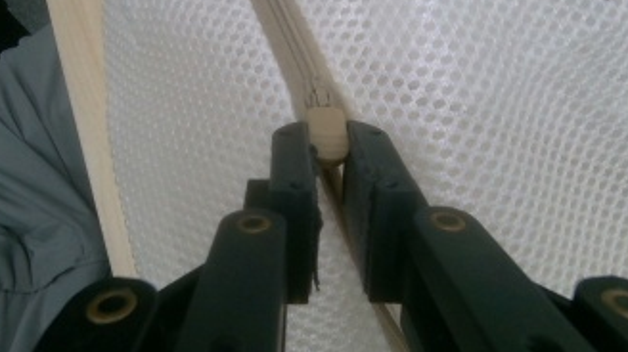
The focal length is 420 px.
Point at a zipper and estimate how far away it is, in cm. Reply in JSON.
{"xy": [318, 104], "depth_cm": 11.4}
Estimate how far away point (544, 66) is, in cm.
12.2
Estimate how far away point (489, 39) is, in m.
0.12
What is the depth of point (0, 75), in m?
0.27
